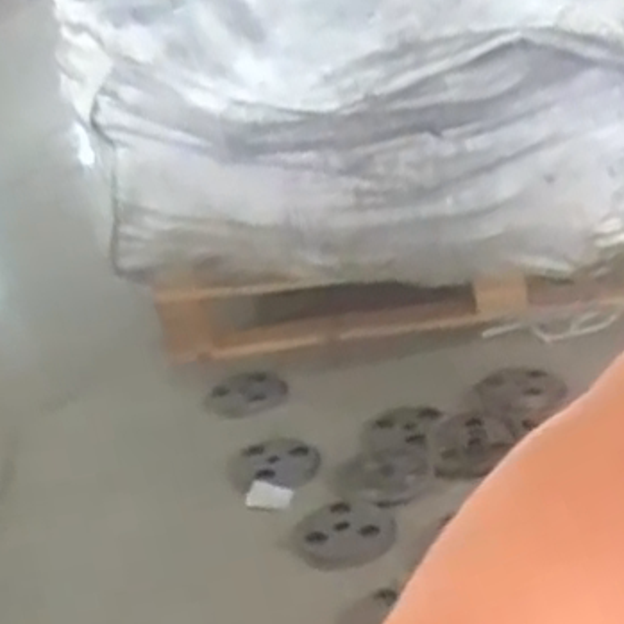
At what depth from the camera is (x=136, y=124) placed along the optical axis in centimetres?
150.0

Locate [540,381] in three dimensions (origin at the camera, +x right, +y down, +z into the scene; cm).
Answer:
(30.8, 9.4, 142.8)

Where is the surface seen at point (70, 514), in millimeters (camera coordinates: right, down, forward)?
(-329, 275, 1425)

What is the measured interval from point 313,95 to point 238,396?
0.51 metres

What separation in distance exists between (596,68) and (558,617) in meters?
1.15

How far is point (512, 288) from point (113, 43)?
0.69 m

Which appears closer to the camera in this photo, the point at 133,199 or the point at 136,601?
the point at 136,601

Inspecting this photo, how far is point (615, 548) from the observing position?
0.32 m

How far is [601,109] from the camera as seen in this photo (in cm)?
137.3

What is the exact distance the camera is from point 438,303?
5.573ft

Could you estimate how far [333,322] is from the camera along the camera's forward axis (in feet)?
5.52

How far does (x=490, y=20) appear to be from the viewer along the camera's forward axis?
1.23 m

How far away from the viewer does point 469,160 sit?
52.94 inches

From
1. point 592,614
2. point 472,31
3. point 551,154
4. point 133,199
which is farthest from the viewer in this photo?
point 133,199

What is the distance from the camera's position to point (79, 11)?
1.62 metres

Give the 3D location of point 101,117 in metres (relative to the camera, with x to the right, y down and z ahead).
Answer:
(-0.313, -0.288, 1.587)

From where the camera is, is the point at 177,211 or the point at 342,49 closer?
the point at 342,49

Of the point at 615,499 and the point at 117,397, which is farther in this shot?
the point at 117,397

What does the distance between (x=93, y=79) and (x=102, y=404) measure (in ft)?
1.57

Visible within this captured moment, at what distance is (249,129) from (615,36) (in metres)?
0.46

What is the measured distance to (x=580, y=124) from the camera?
1373mm

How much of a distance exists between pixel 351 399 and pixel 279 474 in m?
0.20

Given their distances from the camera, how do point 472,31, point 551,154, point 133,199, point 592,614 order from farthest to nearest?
1. point 133,199
2. point 551,154
3. point 472,31
4. point 592,614
